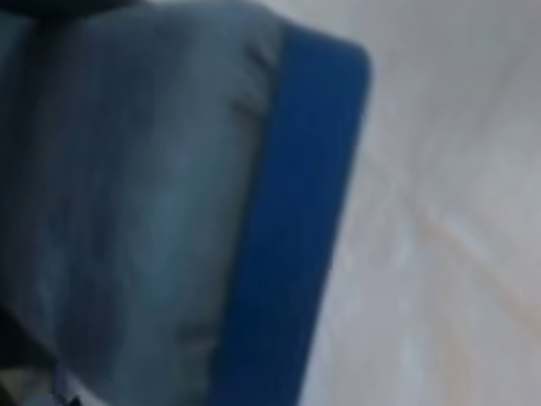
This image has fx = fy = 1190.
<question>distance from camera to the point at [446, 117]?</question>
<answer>Along the camera's viewing axis, the point at [446, 117] is 48.2cm out.</answer>
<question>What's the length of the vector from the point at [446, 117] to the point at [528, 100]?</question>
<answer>In the real scene, the point at [446, 117] and the point at [528, 100] are separated by 4.1cm, point to point.</answer>
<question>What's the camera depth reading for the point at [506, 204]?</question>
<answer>The depth at the point at [506, 204] is 44.0cm.</answer>
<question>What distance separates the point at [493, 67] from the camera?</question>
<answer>The point at [493, 67] lies at roughly 47.1cm from the camera.</answer>
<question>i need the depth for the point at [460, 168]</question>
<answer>The point at [460, 168] has a depth from the camera of 46.6cm.</answer>
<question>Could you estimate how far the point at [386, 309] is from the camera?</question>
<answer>From where the picture was taken, the point at [386, 309] is about 47.0cm away.</answer>
